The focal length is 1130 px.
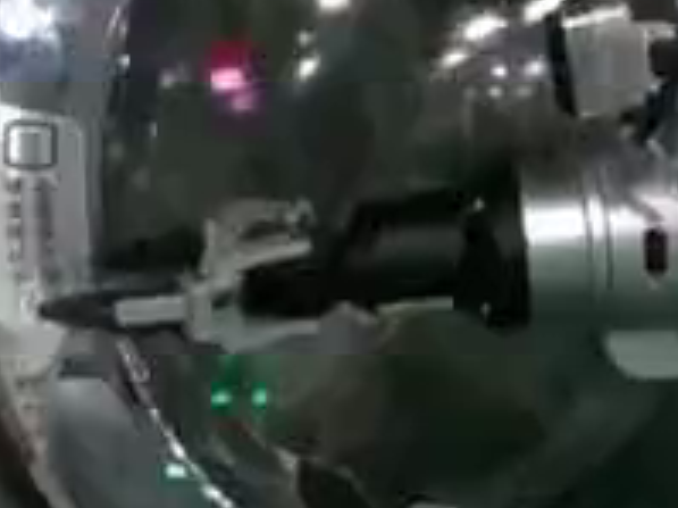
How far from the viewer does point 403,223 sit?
0.468 metres

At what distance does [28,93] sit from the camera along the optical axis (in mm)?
548

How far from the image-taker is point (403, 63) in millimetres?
656

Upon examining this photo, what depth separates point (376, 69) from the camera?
653 mm

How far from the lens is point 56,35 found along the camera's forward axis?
55.1 centimetres

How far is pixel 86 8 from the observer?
0.555 metres

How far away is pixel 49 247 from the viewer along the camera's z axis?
555 mm

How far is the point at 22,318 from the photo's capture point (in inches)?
21.72
